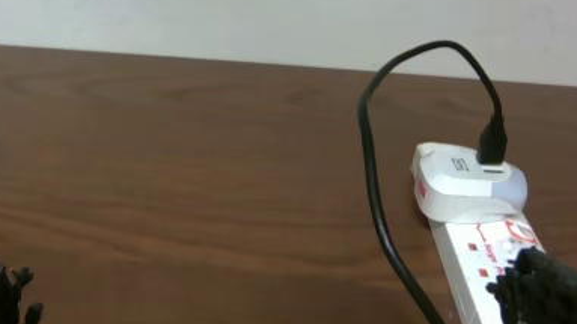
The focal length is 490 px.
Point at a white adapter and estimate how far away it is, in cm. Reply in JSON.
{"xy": [470, 195], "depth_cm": 31.7}
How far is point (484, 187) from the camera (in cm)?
31.7
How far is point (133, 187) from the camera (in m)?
0.40
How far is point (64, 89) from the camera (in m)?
0.54
